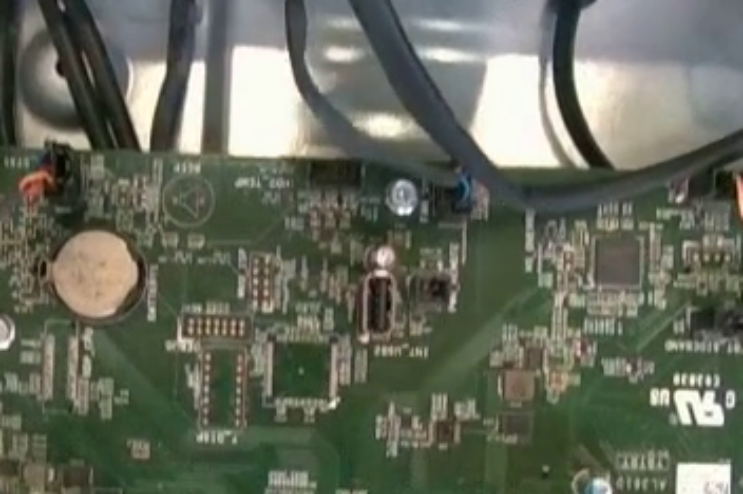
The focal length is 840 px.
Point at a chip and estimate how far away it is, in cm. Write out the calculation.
Location: (619, 248)
Edge pixels: (617, 235), (617, 288)
Span in pixels = 288 - 235 = 53 px
Real span ~ 1.2 cm
Distance from the camera = focal length * real span / span in pixels = 840 * 1.2 / 53 = 19.0 cm
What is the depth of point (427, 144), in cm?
20.7
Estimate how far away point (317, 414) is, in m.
0.198
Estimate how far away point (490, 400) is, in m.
0.198
